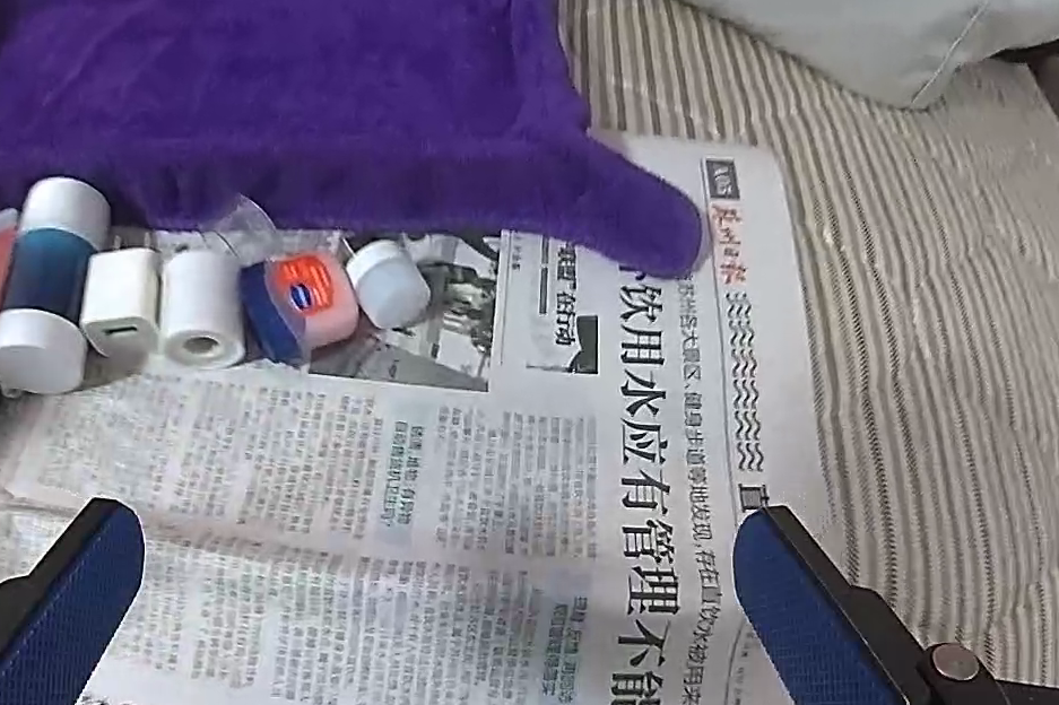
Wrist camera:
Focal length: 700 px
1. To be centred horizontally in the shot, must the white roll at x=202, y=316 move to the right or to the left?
right
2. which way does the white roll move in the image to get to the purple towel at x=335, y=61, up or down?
up
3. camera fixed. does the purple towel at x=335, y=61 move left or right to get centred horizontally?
right
